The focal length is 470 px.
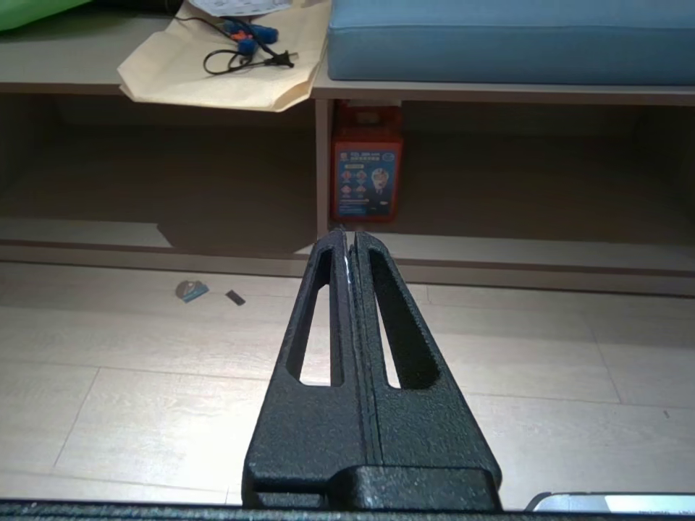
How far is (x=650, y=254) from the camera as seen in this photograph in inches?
38.69

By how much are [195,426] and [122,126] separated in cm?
91.5

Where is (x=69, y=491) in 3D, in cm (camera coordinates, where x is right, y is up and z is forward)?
(-41.8, -34.8, 66.5)

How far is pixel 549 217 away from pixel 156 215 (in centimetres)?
86.0

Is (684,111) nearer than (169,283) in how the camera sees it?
No

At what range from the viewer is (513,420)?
0.801 m

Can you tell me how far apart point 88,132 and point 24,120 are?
0.165m

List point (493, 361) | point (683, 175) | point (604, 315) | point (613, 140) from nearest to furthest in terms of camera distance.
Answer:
point (493, 361)
point (604, 315)
point (683, 175)
point (613, 140)

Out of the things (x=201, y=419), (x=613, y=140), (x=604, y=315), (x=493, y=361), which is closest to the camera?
(x=201, y=419)

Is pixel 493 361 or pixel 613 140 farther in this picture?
pixel 613 140

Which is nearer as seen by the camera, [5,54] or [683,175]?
[5,54]

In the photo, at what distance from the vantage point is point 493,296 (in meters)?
0.989

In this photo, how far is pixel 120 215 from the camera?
1.017 m

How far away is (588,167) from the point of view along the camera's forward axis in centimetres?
118.3

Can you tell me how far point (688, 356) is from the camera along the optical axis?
2.980ft

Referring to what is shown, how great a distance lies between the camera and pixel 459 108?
4.100ft

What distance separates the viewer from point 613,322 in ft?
3.134

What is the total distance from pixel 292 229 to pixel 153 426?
0.471 meters

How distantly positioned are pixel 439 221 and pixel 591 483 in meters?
0.545

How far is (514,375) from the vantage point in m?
0.860

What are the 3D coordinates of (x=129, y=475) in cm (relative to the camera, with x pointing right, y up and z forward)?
(-33.9, -33.4, 69.7)

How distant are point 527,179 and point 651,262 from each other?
0.312 m

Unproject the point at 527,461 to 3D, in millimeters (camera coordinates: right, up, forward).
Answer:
(279, -313, 753)
